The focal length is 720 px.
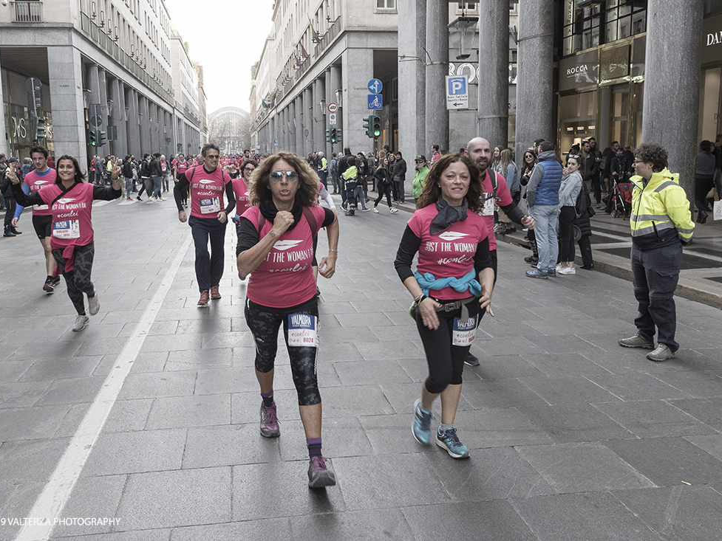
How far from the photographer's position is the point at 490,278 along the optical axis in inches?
157

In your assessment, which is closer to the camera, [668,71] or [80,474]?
[80,474]

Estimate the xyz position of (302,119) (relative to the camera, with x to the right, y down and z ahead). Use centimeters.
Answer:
(-505, -1311, 6191)

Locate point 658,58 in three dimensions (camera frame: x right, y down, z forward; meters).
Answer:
(5.03, -3.59, 12.08)

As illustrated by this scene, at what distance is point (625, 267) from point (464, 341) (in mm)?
6820

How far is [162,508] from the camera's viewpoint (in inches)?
133

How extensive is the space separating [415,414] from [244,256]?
1.43 meters

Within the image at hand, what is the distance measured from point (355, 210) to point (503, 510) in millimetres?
19220

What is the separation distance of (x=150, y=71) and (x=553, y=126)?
173 ft

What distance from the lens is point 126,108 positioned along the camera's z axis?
52.9m

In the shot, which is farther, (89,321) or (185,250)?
(185,250)

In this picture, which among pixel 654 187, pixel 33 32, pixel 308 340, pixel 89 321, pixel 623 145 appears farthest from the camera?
pixel 33 32

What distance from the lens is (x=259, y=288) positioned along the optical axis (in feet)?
12.8

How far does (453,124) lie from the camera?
32.6 metres

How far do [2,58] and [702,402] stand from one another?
39.8 metres

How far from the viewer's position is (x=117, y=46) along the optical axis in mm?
46702

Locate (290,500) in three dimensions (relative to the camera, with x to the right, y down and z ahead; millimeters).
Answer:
(-344, 1118, 3469)

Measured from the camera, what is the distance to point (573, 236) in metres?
10.4

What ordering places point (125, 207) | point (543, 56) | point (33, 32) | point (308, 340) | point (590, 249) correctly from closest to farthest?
point (308, 340), point (590, 249), point (543, 56), point (125, 207), point (33, 32)

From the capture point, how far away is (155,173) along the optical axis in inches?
1177

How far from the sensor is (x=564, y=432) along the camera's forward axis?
4.34 meters

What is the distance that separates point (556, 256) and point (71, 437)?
24.7 ft
